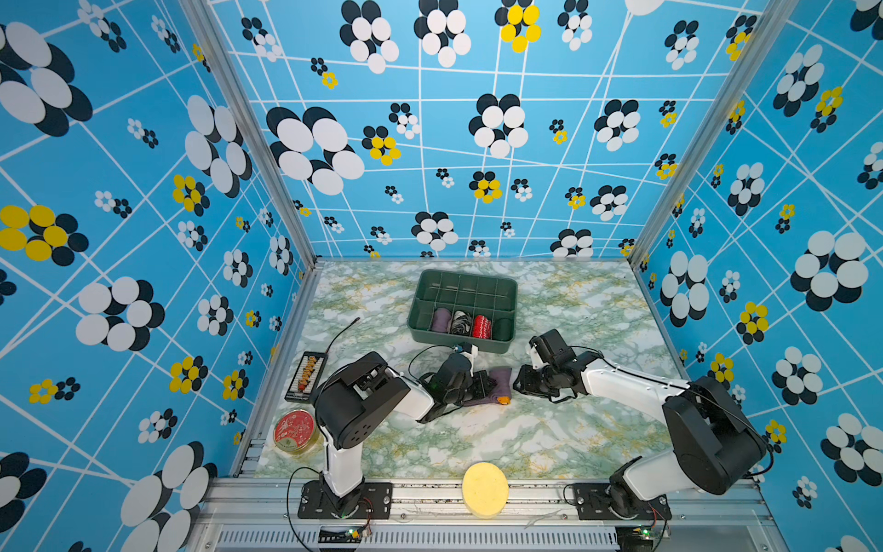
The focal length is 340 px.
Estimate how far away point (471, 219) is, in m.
1.14
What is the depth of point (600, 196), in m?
1.07
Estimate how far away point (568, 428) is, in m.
0.85
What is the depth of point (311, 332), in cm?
103.9
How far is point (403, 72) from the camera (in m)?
0.81
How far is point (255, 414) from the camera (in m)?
0.93
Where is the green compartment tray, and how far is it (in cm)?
(479, 308), 100.8 cm
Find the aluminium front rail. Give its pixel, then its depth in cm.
(262, 515), 73.6 cm
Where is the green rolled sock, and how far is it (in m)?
(501, 324), 0.987 m
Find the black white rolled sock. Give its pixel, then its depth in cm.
(461, 322), 97.8 cm
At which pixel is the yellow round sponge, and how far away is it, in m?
(485, 488), 0.737 m
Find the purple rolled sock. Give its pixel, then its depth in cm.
(442, 315), 99.8 cm
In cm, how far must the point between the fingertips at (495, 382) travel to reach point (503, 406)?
6.4
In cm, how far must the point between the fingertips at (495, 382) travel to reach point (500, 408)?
6.8
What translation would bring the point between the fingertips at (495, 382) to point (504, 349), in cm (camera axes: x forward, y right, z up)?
7.1, 3.6, 7.6
